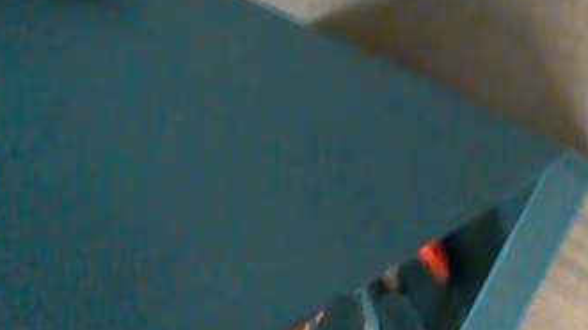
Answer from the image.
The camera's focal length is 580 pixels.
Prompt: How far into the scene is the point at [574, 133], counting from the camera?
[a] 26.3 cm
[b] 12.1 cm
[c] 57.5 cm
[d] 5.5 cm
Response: [a] 26.3 cm

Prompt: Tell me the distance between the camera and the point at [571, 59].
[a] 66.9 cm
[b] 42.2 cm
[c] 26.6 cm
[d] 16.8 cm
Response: [c] 26.6 cm

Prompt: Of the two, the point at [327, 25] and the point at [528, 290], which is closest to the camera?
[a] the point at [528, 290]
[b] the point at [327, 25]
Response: [a] the point at [528, 290]

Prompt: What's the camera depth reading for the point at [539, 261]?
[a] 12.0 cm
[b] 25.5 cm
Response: [b] 25.5 cm

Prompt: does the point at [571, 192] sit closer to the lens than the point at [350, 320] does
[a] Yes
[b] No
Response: [b] No

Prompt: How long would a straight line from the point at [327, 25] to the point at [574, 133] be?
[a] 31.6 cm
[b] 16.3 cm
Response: [b] 16.3 cm

